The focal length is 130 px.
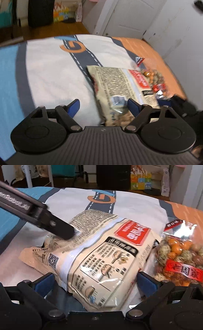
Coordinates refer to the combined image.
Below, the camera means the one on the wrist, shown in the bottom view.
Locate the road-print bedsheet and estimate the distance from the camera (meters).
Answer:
(74, 204), 0.320 meters

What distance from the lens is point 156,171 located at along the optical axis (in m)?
1.337

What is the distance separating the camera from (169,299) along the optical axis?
0.254ft

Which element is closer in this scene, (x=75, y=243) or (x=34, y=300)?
(x=34, y=300)

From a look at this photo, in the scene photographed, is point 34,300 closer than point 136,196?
Yes

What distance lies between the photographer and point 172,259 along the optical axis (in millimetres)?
154

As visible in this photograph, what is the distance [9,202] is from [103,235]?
0.332ft

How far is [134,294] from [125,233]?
0.066 meters

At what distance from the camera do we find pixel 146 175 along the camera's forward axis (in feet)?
4.429

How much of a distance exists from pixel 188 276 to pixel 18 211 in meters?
0.181

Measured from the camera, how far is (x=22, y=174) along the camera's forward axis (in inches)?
53.29

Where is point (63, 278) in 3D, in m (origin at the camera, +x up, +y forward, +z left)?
(-0.031, 0.133, 0.039)

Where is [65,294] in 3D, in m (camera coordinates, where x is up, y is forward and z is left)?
(-0.055, 0.148, 0.041)

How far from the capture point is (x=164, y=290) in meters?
0.079

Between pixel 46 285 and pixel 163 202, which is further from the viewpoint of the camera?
pixel 163 202

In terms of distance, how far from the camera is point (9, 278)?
168mm

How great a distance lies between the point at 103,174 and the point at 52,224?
1390 millimetres

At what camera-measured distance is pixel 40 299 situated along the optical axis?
2.57 inches

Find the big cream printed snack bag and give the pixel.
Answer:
(96,259)
